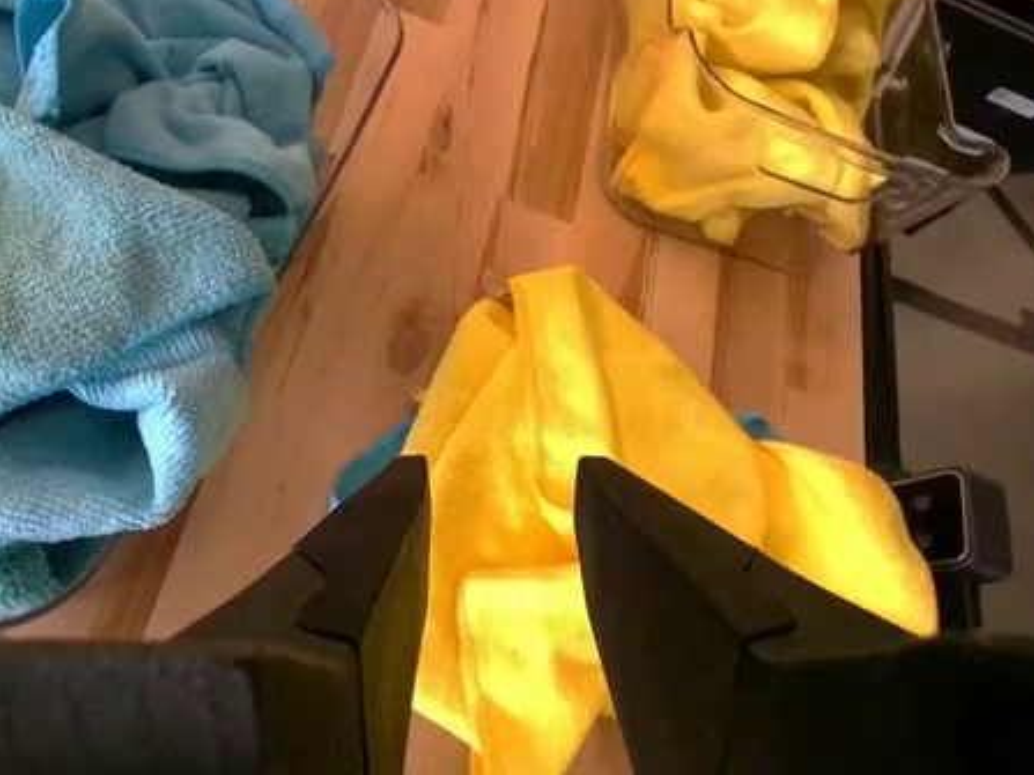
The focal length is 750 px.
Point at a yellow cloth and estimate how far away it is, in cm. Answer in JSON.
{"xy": [785, 10], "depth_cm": 34.8}
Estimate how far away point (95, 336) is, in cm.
18.6
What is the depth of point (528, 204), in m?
0.399
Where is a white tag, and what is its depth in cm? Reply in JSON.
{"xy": [1016, 102], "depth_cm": 59.9}
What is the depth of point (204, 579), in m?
0.286
